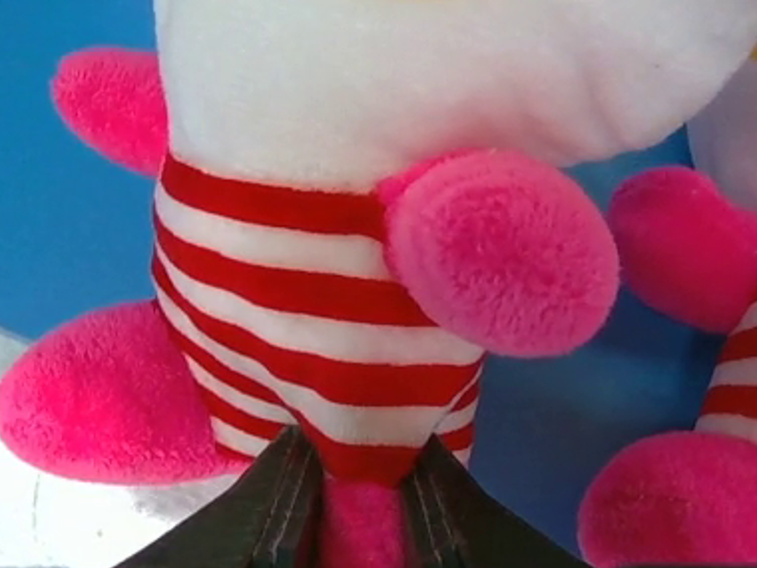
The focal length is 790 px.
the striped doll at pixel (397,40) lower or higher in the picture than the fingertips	higher
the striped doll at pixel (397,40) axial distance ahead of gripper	1 cm
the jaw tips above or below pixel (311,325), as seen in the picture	below
